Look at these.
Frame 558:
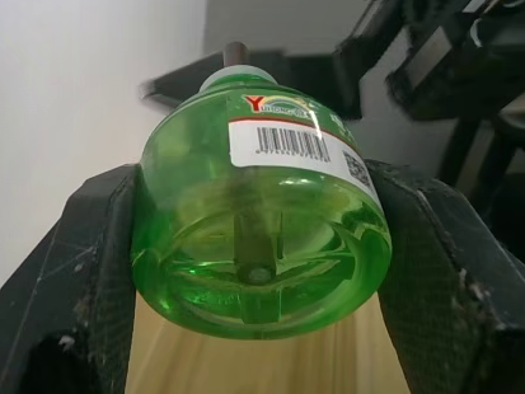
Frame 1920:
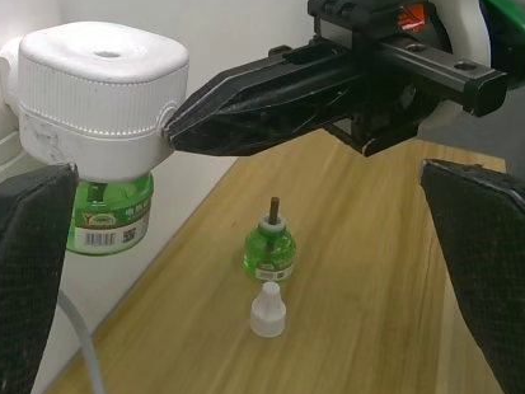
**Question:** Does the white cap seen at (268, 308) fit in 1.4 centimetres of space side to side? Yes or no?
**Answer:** No.

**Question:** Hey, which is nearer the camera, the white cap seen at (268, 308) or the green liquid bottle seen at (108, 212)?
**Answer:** The green liquid bottle.

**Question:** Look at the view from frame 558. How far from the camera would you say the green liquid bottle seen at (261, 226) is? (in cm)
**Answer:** 7.7 centimetres.

